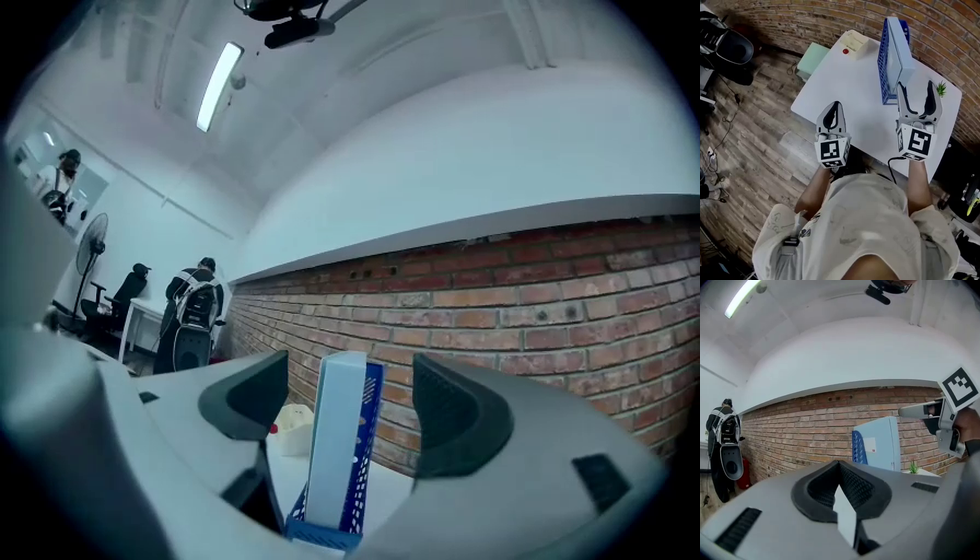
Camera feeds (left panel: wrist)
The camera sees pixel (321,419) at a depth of 119 mm.
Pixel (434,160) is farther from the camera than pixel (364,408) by 191 mm.
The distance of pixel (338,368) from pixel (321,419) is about 51 mm.
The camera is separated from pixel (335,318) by 695 mm.
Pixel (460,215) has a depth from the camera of 371 mm.
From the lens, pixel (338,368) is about 135 mm away.
